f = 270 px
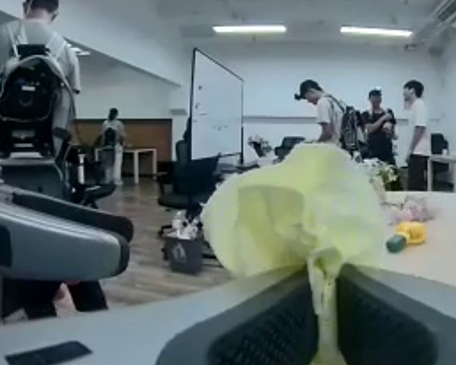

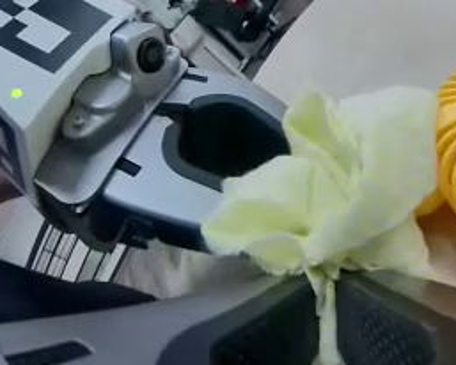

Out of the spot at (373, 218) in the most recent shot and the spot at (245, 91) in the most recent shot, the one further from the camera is the spot at (245, 91) in the most recent shot.
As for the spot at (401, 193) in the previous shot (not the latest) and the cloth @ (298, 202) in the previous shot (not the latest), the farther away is the spot at (401, 193) in the previous shot (not the latest).
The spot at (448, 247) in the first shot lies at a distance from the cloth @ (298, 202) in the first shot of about 68 centimeters.
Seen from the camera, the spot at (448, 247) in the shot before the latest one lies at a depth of 53 centimeters.
